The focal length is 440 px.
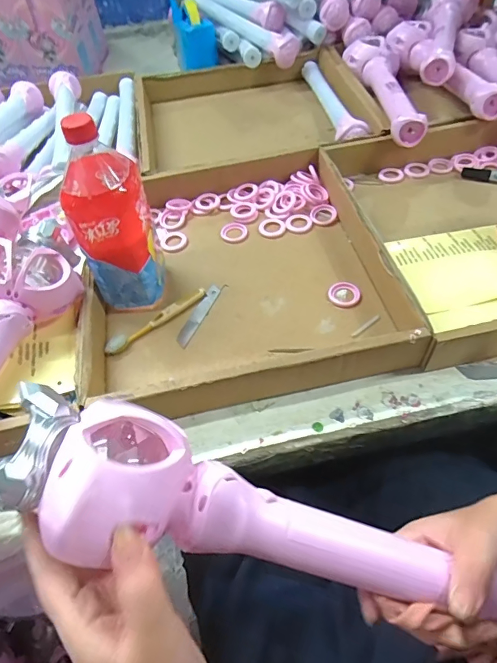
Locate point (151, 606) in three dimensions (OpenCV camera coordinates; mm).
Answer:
(-47, 132, 213)

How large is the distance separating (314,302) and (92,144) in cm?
29.4

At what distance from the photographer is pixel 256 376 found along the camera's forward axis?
16.96 inches

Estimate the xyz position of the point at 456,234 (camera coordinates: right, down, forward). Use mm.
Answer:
(276, -130, 589)

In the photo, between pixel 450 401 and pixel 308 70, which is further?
pixel 308 70

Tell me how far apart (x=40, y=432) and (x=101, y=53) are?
1034 millimetres

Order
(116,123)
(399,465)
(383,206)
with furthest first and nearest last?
(116,123), (383,206), (399,465)

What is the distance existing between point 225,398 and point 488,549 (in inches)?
9.94

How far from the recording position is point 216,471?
269 millimetres

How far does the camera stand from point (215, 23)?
35.64 inches

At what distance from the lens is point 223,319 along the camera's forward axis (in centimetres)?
53.1

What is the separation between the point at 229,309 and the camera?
0.542 meters

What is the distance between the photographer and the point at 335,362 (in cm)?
43.5

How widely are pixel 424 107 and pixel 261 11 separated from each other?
36.2 centimetres

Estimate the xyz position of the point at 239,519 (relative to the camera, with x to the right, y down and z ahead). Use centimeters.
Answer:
(-0.6, 11.1, 26.2)

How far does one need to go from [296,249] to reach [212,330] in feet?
0.556

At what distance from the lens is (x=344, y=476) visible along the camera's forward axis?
514 millimetres

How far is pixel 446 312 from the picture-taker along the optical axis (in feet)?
1.677

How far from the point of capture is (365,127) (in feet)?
2.242

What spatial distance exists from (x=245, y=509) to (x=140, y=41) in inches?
46.27

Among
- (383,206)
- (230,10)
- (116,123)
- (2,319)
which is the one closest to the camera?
(2,319)

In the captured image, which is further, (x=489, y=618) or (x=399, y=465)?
(x=399, y=465)

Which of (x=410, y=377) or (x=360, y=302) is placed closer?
(x=410, y=377)
